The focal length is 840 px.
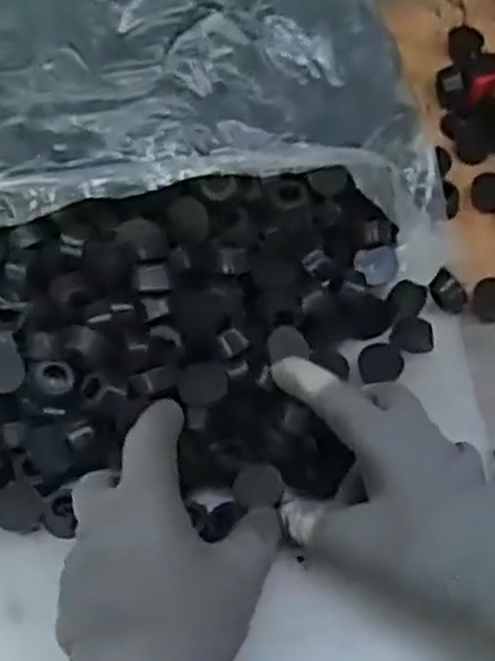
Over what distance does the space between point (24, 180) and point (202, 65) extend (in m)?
0.11

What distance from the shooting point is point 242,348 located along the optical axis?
0.44 metres

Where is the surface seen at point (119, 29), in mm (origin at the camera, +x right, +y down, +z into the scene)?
(-64, -150, 475)

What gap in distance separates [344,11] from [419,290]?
170 mm

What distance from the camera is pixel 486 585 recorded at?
0.33 m

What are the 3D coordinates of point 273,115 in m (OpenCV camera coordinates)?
(0.015, -0.109, 0.474)

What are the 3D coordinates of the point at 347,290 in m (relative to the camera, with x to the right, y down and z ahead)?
(0.056, -0.020, 0.469)

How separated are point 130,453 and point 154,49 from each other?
0.22 metres

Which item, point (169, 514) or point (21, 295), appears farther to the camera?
point (21, 295)

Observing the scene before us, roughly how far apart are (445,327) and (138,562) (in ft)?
0.78

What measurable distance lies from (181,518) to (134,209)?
0.20 m

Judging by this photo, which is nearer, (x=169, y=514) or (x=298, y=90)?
(x=169, y=514)

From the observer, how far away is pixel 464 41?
0.61 meters

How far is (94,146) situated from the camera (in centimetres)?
45.5

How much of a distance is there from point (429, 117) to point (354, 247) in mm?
134

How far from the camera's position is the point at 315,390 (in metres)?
0.40

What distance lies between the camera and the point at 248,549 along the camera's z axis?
0.36 m

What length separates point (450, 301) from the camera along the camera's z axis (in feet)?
1.56

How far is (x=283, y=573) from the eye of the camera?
1.383ft

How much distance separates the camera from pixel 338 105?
492mm
